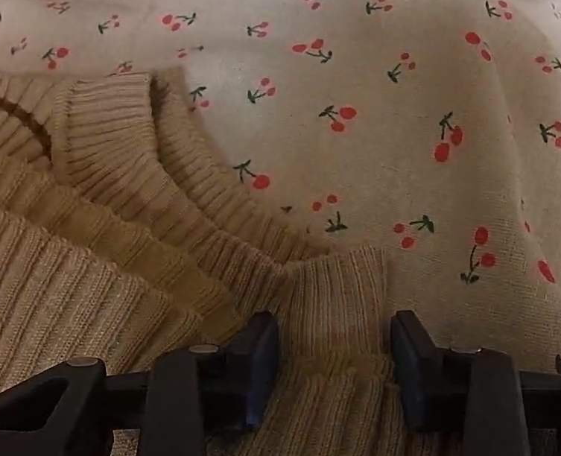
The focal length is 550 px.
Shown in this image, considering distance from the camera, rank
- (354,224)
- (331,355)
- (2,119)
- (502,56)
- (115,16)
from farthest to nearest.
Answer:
(115,16) > (2,119) > (502,56) > (354,224) > (331,355)

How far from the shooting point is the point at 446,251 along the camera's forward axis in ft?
0.534

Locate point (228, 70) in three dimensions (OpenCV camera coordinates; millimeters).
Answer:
(-23, -68, 236)

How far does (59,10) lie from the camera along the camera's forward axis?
0.935ft

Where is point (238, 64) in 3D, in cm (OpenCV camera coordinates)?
(-1.9, -7.1, 23.6)

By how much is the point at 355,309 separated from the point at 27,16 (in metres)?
0.273

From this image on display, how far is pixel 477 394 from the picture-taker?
0.253 feet

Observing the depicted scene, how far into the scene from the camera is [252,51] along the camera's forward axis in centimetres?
24.0

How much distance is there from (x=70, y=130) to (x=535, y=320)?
0.185 meters

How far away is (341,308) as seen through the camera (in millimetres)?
139

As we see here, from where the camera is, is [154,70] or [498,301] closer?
[498,301]

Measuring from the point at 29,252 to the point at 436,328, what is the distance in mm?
117

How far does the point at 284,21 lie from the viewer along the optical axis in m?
0.247

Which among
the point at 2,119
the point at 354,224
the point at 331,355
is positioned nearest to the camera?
the point at 331,355

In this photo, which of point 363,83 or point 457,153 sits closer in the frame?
point 457,153

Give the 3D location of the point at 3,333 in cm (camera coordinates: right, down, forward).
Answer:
(-7.6, 2.9, 13.6)

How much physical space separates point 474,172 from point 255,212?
7.4 cm

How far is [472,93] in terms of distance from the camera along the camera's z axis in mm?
184

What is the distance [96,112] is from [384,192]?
122mm

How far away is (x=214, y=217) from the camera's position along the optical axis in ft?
0.607

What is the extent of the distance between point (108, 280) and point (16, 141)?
0.109 metres

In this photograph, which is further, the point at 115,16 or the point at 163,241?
the point at 115,16

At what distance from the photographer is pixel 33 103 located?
224 millimetres
